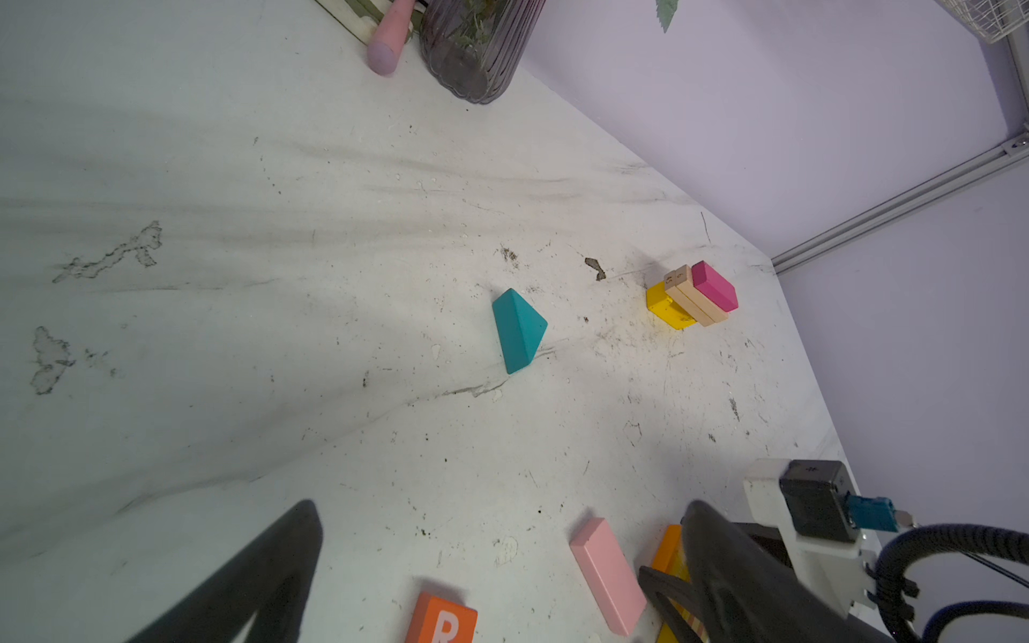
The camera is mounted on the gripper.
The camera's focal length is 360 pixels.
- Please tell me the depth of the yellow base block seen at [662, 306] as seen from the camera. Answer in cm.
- Estimated at 43 cm.
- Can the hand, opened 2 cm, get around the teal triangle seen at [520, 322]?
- Nope.
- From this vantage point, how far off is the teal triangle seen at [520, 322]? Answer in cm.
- It's about 27 cm away.
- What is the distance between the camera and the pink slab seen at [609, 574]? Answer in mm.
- It's 248 mm away.
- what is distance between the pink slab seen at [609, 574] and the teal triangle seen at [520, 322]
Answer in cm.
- About 17 cm.
